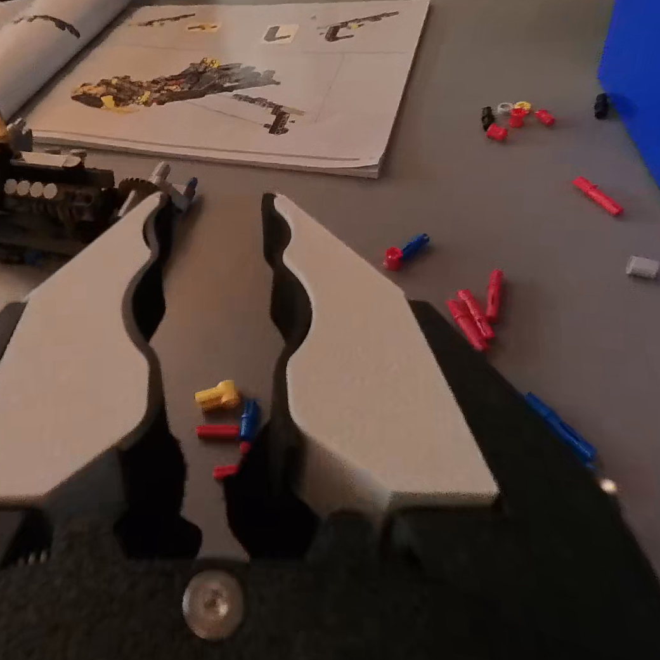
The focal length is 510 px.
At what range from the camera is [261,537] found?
17.2 centimetres

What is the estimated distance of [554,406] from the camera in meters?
0.197

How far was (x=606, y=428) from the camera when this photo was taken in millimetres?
193

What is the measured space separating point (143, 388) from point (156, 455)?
0.119m

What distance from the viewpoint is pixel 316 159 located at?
0.881ft

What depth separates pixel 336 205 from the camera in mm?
253

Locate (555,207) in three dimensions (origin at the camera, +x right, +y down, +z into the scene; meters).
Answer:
(0.096, -0.058, 0.247)

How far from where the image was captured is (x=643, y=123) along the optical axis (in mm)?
253

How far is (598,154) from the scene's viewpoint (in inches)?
10.43

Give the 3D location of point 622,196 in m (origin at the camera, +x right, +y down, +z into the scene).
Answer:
(0.123, -0.062, 0.250)

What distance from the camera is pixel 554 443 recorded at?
0.262 ft

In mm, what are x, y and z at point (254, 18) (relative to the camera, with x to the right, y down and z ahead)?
(-60, -247, 365)

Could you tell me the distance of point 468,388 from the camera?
85mm
